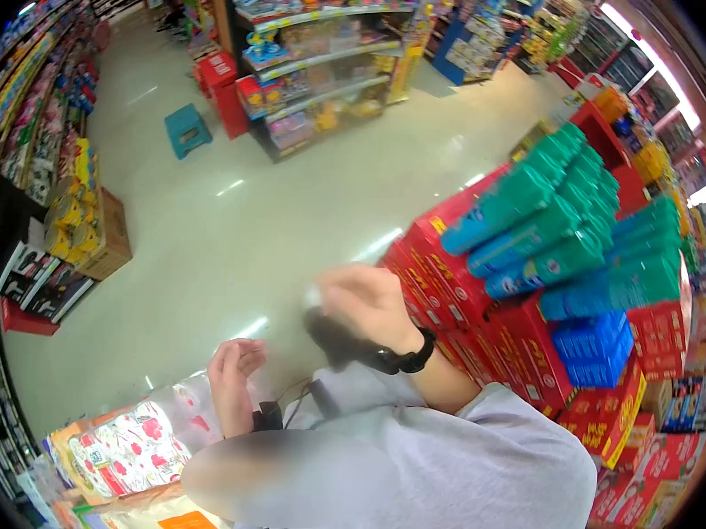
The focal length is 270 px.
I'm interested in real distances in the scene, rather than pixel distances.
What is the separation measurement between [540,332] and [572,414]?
0.55 metres

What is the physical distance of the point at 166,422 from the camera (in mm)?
360

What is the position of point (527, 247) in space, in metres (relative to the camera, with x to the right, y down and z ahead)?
(0.284, -0.029, 0.376)

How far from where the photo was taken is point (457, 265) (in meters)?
0.55

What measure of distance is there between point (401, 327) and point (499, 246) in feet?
0.92

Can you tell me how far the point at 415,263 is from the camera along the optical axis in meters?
0.65

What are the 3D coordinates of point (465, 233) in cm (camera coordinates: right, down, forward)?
(20.8, -5.7, 46.9)

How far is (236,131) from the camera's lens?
162.3cm

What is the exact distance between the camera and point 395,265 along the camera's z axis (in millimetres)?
749

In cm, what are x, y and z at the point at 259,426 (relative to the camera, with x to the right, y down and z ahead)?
(-14.0, 24.5, 33.9)

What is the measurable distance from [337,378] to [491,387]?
0.30m

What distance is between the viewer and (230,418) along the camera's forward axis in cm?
29.9

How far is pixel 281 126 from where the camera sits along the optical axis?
1.32 meters

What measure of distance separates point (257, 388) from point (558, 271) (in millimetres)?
952

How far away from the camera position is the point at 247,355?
0.37 metres

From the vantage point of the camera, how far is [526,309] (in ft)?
1.40

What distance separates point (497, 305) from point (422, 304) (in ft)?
0.80

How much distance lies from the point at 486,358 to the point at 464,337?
8.5 centimetres
